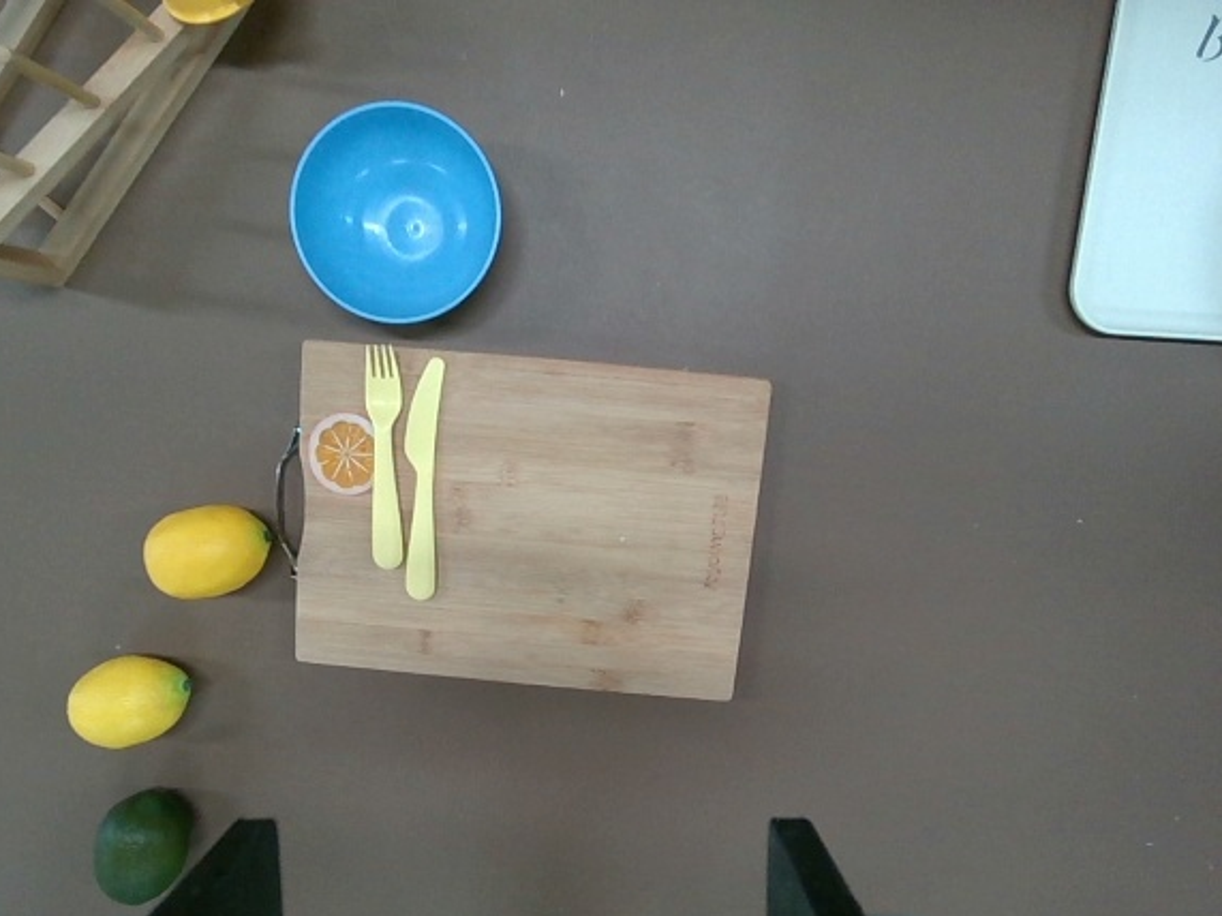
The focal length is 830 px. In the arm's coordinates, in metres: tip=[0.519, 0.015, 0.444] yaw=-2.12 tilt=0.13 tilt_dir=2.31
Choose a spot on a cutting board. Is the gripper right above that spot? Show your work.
Cutting board: at (598, 482)
Where the gripper would land: (586, 478)
Gap right in the image ≈ 0.008 m
Gap up in the image ≈ -0.002 m
Image right, in the arm's axes = (cos(yaw), sin(yaw)) = (cos(-2.12), sin(-2.12)) = (-0.522, -0.853)
Image up, in the arm's axes = (-sin(yaw), cos(yaw)) = (0.853, -0.522)
Move = gap right × image right + gap up × image up = 0.008 × (-0.522, -0.853) + (-0.002) × (0.853, -0.522) = (-0.006, -0.006) m
Target = tip + move = (0.519, 0.015) + (-0.006, -0.006) = (0.513, 0.009) m
Length of the move = √((-0.006)² + (-0.006)²) = 0.008 m
Lined up (within 0.02 m)? 0.008 < 0.02, so yes
